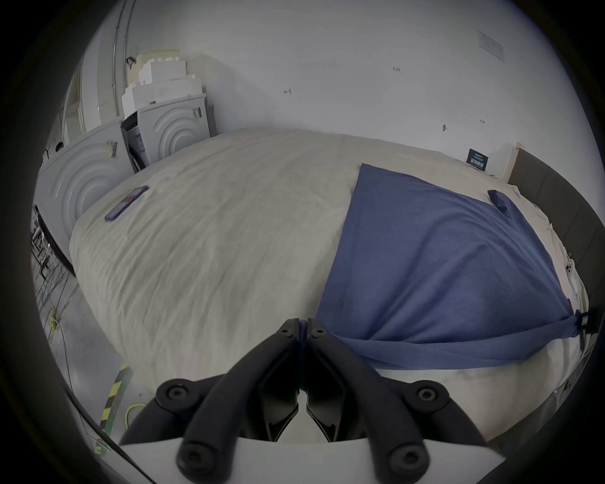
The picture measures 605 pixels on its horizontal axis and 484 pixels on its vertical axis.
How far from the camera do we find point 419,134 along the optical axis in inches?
30.80

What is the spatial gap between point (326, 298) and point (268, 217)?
0.152m

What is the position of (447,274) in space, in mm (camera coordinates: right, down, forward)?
(179, 40, 172)

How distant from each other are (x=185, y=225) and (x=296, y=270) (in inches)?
8.12

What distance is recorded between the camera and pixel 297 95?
2.786ft

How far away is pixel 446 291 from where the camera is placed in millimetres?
157

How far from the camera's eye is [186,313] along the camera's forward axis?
15.3cm

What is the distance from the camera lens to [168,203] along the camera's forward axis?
308mm

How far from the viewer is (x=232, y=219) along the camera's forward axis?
261mm

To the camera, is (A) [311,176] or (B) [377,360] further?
(A) [311,176]

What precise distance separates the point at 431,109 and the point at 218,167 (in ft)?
3.720

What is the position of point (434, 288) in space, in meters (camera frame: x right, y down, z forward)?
(0.148, 0.052, 0.162)

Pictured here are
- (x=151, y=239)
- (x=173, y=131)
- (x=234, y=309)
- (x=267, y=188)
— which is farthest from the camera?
(x=173, y=131)

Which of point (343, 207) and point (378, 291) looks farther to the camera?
point (343, 207)

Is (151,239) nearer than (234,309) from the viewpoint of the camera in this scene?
No

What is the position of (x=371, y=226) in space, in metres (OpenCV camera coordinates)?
(0.096, -0.022, 0.240)

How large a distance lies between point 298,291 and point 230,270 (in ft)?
0.272

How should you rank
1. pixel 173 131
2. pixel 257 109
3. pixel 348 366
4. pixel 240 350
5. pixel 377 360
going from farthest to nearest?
pixel 257 109, pixel 173 131, pixel 240 350, pixel 377 360, pixel 348 366

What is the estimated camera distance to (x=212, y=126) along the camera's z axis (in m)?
1.084

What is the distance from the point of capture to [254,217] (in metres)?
0.264

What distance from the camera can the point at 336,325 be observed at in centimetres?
14.7

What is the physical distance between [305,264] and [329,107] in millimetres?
1069

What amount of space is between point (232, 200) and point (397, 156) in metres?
0.577
